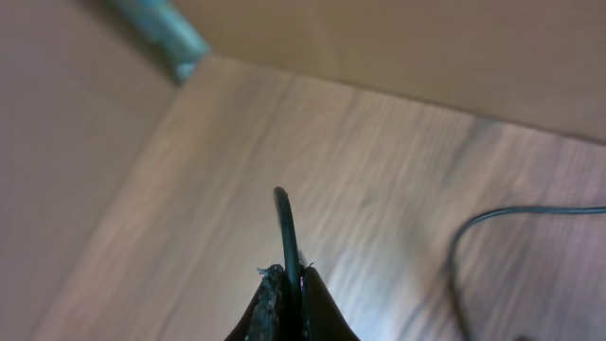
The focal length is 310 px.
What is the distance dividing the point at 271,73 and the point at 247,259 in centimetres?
23.3

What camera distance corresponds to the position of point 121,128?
1.294 feet

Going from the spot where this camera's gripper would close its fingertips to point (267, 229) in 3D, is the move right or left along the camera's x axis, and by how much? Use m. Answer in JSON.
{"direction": "left", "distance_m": 0.035}

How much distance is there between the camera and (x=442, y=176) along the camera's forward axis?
0.935 feet

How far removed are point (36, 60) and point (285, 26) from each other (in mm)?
251

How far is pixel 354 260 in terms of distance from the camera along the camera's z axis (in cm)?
28.7

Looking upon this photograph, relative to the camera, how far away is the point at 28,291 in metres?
0.361

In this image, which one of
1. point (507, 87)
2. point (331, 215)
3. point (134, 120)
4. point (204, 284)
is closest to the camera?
point (507, 87)

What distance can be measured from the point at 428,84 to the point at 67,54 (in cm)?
37.4

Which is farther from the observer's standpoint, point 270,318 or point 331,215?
point 331,215

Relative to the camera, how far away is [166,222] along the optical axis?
37.6 cm

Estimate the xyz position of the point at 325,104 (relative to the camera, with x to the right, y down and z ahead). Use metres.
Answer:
(0.029, -0.074, 0.355)

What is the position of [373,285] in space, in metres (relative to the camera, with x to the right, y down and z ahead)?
(0.066, 0.104, 0.274)

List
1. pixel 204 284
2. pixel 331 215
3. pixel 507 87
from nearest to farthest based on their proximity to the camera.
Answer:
1. pixel 507 87
2. pixel 331 215
3. pixel 204 284

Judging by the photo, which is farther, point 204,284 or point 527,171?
point 204,284

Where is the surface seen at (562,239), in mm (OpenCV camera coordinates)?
(207, 55, 239)

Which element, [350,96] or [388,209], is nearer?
[388,209]

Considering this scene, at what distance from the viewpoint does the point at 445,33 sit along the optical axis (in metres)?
0.226

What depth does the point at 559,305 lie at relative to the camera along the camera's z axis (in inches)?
8.94

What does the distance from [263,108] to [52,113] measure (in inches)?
9.03

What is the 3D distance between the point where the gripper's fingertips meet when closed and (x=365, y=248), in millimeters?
205

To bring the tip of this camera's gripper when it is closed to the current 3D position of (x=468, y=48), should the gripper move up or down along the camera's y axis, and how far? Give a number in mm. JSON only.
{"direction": "up", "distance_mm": 125}

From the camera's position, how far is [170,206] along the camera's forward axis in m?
0.382

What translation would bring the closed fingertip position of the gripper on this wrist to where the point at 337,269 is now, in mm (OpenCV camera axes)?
(35, 60, 194)

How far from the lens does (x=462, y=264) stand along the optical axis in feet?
0.841

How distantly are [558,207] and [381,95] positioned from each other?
0.614ft

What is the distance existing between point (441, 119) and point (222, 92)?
276 mm
